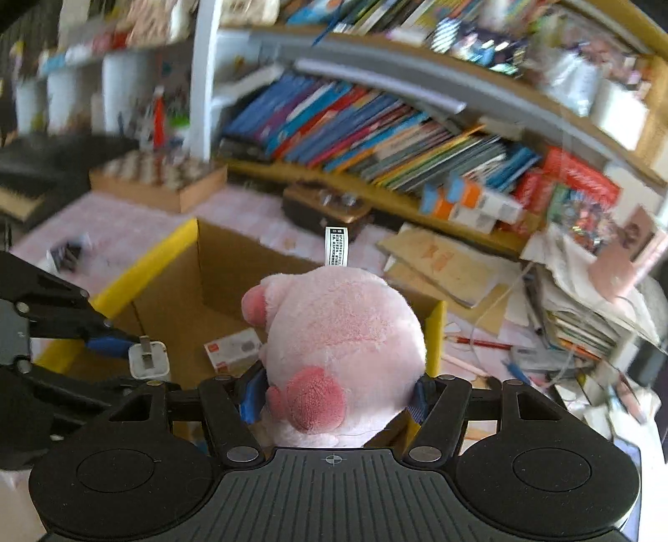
At what distance from the camera does the point at column 228, row 404 appear, in centimetres? A rough figure will do. -> Around 8 cm
If I drew a straight line from the point at column 501, row 397 to the point at column 195, row 405, how long would it be, in centimetres? A rough figure will do. -> Around 9 cm
Distance of the point at column 195, row 405 from the lens, in centimetres? A rough figure will do. -> Around 8 cm
What's the camera depth reading for the point at column 501, row 397, in centimetres? A rough figure will do. -> Around 8 cm
Can you see whether the point at column 504, row 176 or the point at column 322, row 292 is farther from the camera? -> The point at column 504, row 176
